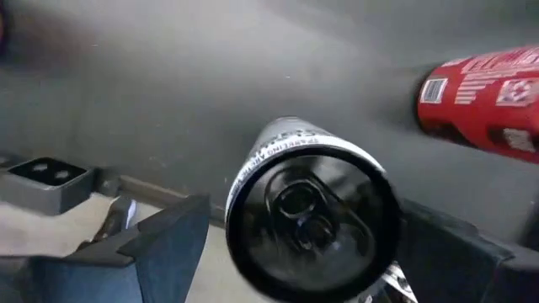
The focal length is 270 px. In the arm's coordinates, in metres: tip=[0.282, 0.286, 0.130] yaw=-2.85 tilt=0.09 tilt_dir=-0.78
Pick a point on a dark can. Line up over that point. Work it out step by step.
Dark can: pixel (312, 209)
Spot straight below the gripper: (297, 198)
Error right in the image ≈ 0.002 m
Error up in the image ≈ 0.008 m (as if seen from straight overhead; perspective puts the point's pixel below the landing spot)
Image right, in the arm's axes = (cos(yaw), sin(yaw)) = (cos(-2.85), sin(-2.85)) = (-0.958, -0.287)
Image up, in the arm's axes = (-sin(yaw), cos(yaw)) = (0.287, -0.958)
Move = error right × image right + error up × image up = 0.002 × (-0.958, -0.287) + 0.008 × (0.287, -0.958) = (0.000, -0.008) m
Goal = tip + move = (0.282, 0.286) + (0.000, -0.008) = (0.282, 0.278) m
Length of the move = √(0.000² + (-0.008)²) = 0.008 m
Lined up before moving (within 0.02 m)? 0.008 < 0.02, so yes
